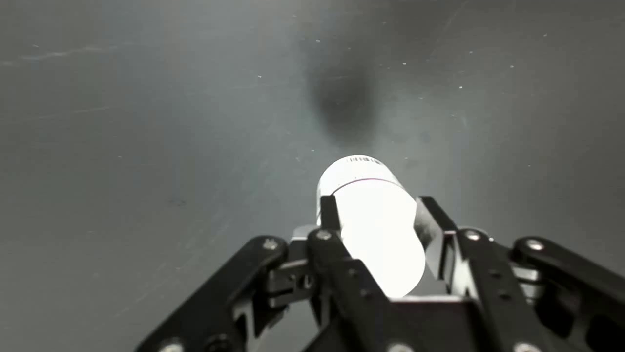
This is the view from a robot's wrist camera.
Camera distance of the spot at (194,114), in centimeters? Depth: 37.1 centimeters.
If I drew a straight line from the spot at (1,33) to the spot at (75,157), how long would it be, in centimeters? Roughly 13.7 centimeters in a straight line.
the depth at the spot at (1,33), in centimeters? 36.1 centimeters from the camera.
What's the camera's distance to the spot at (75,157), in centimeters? 40.1 centimeters or so.
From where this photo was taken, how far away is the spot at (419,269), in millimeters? Maybe 171 millimeters.
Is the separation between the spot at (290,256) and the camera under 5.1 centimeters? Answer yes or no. No
